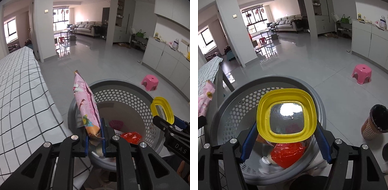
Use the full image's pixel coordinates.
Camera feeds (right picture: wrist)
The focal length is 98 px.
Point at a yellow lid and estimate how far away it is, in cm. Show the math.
Pixel: (286, 114)
Edges: (256, 118), (316, 113)
Apparent size = sqrt((316 - 256)**2 + (118 - 113)**2) = 60 px
Physical size ~ 6.8 cm
Distance from the camera = focal length * physical size / apparent size = 98 * 6.8 / 60 = 11.1 cm
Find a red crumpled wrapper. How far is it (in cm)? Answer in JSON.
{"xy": [287, 152], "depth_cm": 21.1}
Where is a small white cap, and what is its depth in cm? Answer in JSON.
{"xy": [265, 160], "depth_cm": 32.3}
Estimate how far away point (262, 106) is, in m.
0.118
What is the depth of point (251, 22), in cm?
455.2
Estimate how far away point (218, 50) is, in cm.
412.8
